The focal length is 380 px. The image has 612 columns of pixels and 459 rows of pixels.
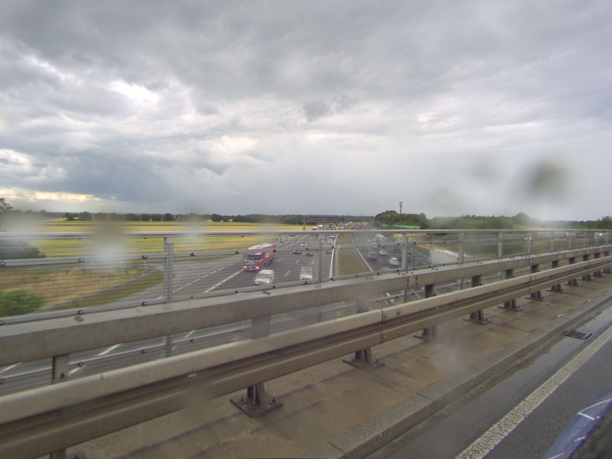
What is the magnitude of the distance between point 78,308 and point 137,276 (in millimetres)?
18666

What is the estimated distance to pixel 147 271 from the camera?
61072mm

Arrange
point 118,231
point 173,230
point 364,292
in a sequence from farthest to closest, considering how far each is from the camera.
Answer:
point 364,292
point 173,230
point 118,231

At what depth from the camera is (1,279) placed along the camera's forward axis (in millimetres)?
53228

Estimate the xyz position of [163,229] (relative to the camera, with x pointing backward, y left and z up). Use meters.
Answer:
(-3.40, 1.30, 0.00)

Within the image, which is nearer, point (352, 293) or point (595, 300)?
point (595, 300)

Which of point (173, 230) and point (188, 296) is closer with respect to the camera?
point (173, 230)

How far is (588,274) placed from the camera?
10.3 meters

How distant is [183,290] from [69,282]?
20.8 meters

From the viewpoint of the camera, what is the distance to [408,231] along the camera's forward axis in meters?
6.17

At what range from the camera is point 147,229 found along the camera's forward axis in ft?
10.8

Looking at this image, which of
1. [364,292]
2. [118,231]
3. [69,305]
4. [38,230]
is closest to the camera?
[38,230]

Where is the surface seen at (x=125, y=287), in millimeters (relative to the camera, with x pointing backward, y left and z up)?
(-47183, 23007, -7085)

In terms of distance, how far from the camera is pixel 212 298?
1634 inches

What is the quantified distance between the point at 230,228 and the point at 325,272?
4.95 ft

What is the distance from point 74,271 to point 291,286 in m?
35.4

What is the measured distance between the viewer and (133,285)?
48.1 m

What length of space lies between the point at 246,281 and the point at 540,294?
1887 inches

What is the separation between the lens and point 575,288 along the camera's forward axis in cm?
856

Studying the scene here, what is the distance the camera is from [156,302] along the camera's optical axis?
125 ft

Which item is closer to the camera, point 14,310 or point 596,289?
point 596,289

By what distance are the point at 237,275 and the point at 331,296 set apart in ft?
59.0

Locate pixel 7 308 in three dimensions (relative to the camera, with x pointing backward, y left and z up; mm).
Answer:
(-31185, 25552, -6482)
